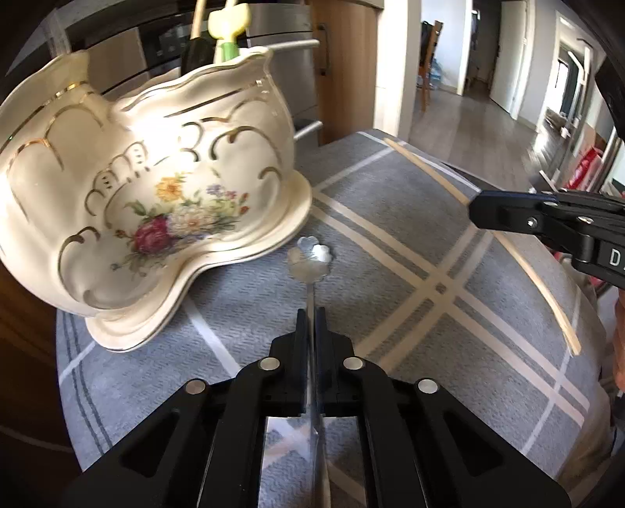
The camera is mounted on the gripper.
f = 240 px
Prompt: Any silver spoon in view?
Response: Yes.

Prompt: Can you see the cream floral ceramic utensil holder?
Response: Yes.

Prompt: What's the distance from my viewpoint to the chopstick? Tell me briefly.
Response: Looks like 14.0 cm.

